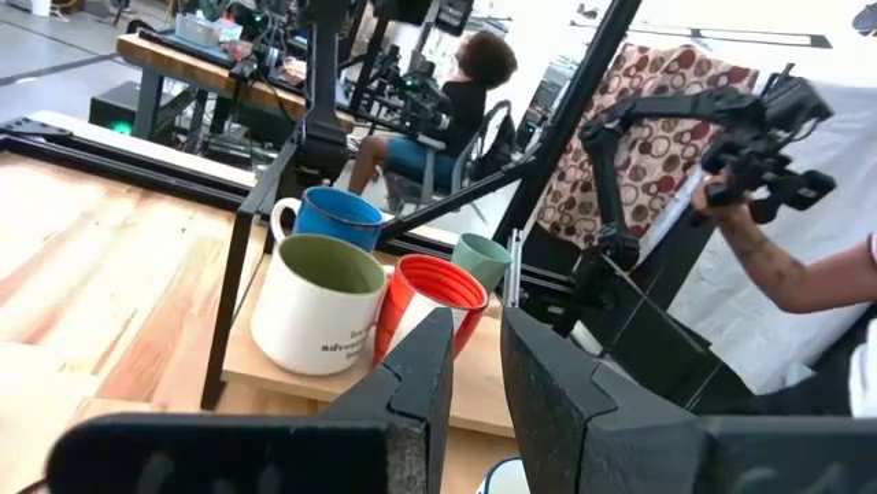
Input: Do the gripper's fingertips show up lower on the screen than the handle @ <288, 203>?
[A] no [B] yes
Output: [B]
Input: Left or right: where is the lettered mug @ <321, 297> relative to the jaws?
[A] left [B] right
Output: [A]
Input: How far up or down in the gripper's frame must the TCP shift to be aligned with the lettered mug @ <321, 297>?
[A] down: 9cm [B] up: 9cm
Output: [A]
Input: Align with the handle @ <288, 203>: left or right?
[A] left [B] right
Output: [A]
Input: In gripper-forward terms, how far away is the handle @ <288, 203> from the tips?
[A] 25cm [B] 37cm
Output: [B]
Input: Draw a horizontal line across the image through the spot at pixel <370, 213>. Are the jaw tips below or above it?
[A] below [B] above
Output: [A]
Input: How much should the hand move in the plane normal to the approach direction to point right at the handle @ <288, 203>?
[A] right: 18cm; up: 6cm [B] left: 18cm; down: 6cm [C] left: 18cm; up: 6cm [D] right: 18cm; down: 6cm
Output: [B]
